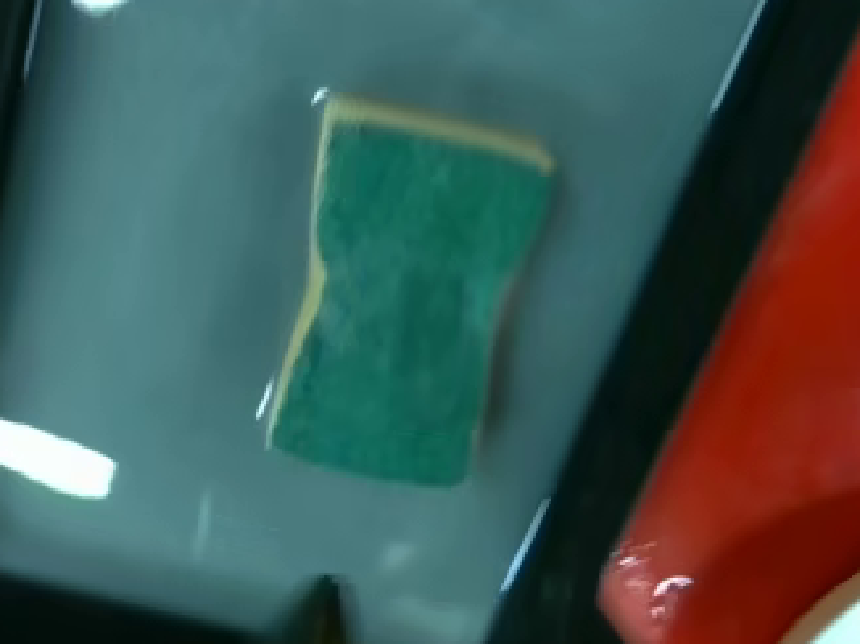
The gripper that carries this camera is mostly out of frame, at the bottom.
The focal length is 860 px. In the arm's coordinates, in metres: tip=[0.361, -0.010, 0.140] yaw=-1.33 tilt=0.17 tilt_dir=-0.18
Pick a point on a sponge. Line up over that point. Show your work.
Sponge: at (431, 204)
Going straight down, the gripper lands at: (416, 309)
Error right in the picture ≈ 0.004 m
Error up in the picture ≈ 0.026 m
Picture right, in the arm's axes = (cos(yaw), sin(yaw)) = (cos(-1.33), sin(-1.33)) = (0.238, -0.971)
Picture up, in the arm's axes = (-sin(yaw), cos(yaw)) = (0.971, 0.238)
Move = error right × picture right + error up × picture up = 0.004 × (0.238, -0.971) + 0.026 × (0.971, 0.238) = (0.026, 0.002) m
Goal = tip + move = (0.361, -0.010) + (0.026, 0.002) = (0.387, -0.008) m
Length of the move = √(0.026² + 0.002²) = 0.026 m
Lined up before moving (within 0.02 m)? 0.026 ≥ 0.02, so no
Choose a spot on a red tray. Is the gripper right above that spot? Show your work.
Red tray: at (858, 447)
Going straight down, the gripper lands at: (416, 309)
Error right in the picture ≈ 0.137 m
Error up in the picture ≈ -0.055 m
Picture right, in the arm's axes = (cos(yaw), sin(yaw)) = (cos(-1.33), sin(-1.33)) = (0.238, -0.971)
Picture up, in the arm's axes = (-sin(yaw), cos(yaw)) = (0.971, 0.238)
Move = error right × picture right + error up × picture up = 0.137 × (0.238, -0.971) + (-0.055) × (0.971, 0.238) = (-0.021, -0.146) m
Goal = tip + move = (0.361, -0.010) + (-0.021, -0.146) = (0.340, -0.156) m
Length of the move = √((-0.021)² + (-0.146)²) = 0.148 m
Lined up (within 0.02 m)? 0.148 ≥ 0.02, so no
